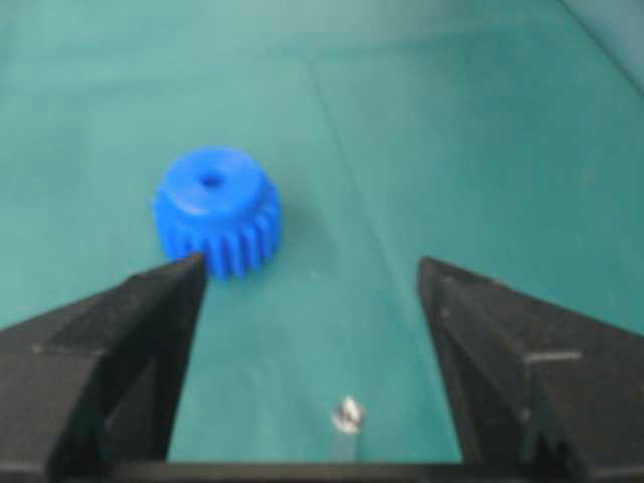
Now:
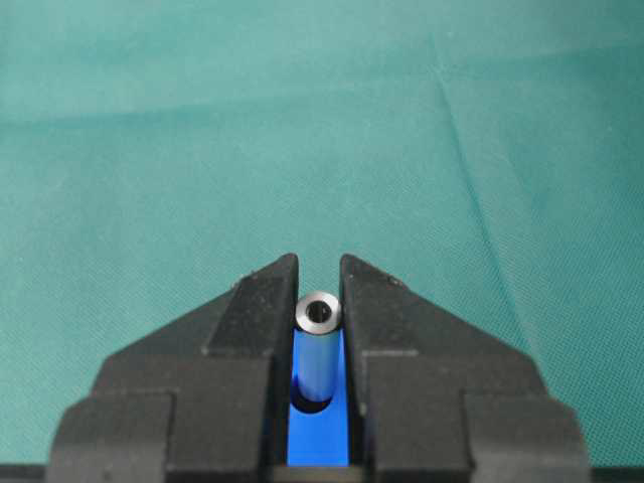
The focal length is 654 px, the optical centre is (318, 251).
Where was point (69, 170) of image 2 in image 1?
[54, 112]
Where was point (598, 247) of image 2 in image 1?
[408, 138]
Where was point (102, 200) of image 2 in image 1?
[77, 127]
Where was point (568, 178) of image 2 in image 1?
[390, 104]
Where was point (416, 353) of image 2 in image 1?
on the gripper
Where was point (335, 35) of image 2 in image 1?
[238, 35]
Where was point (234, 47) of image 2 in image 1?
[169, 43]
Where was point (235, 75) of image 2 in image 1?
[170, 58]
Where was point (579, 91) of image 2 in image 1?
[400, 59]
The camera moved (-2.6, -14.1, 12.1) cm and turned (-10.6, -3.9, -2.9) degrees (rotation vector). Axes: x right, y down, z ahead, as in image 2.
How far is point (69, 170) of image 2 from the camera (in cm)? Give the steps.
Same point in image 1: (54, 112)
Lens distortion: small
With the camera's turn undone = (54, 112) rotated by (10.6, 3.9, 2.9) degrees = (101, -29)
Shift in y = -29 - 170 = -199 px
Pixels from centre = -29 - 251 = -280 px
Depth = (focal length * move down - pixels from centre * move ahead) / shift = (654 * (-14.1) - (-280) * 12.1) / (-199) = (-9221.4 - (-3388)) / (-199) = -5833.4 / (-199) = 29.3 cm
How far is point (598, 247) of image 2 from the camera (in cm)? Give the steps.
Same point in image 1: (408, 138)
Lens distortion: small
With the camera's turn undone = (408, 138) rotated by (10.6, 3.9, 2.9) degrees = (469, 12)
Shift in y = 12 - 247 = -235 px
Pixels from centre = 12 - 251 = -239 px
Depth = (focal length * move down - pixels from centre * move ahead) / shift = (654 * (-14.1) - (-239) * 12.1) / (-235) = (-9221.4 - (-2891.9)) / (-235) = -6329.5 / (-235) = 26.9 cm
